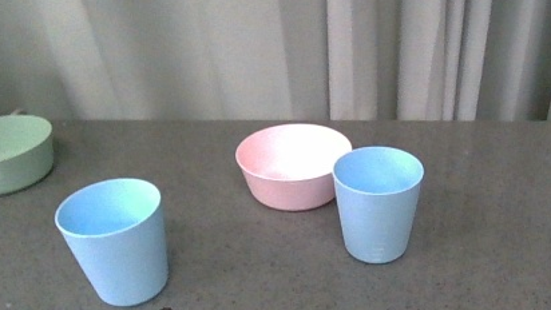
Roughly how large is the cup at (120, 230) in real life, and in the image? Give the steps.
Actual size ~ 10.2 cm
Edge pixels: (93, 183), (156, 293)
Size in the image = sqrt((156 - 93)**2 + (293 - 183)**2) = 127 px
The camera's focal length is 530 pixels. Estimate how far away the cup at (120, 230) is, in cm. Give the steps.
Depth = focal length * actual size / size in the image = 530 * 10.2 / 127 = 42.6 cm
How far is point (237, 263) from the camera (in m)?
0.472
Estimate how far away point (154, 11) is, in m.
0.662
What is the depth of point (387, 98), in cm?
72.7
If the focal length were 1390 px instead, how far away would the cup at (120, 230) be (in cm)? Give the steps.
Depth = focal length * actual size / size in the image = 1390 * 10.2 / 127 = 111.6 cm
